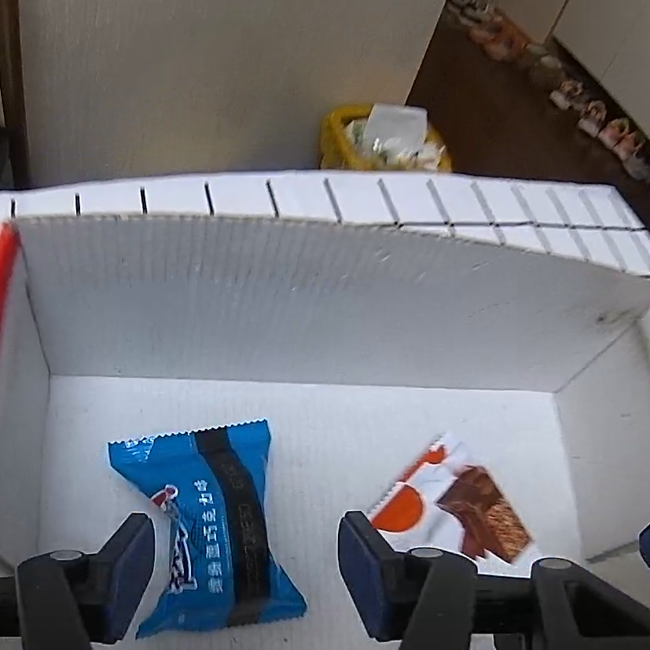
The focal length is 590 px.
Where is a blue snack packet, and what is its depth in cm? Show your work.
Position in the image: (207, 478)
Edges: (192, 432), (222, 627)
Size in the image = sqrt((222 - 192)^2 + (627 - 432)^2) = 197 px
True size ≈ 7.8 cm
Depth = focal length * true size / size in the image = 590 * 7.8 / 197 = 23.4 cm
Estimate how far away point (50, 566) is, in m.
0.094
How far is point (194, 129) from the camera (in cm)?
107.2
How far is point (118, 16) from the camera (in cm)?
80.1
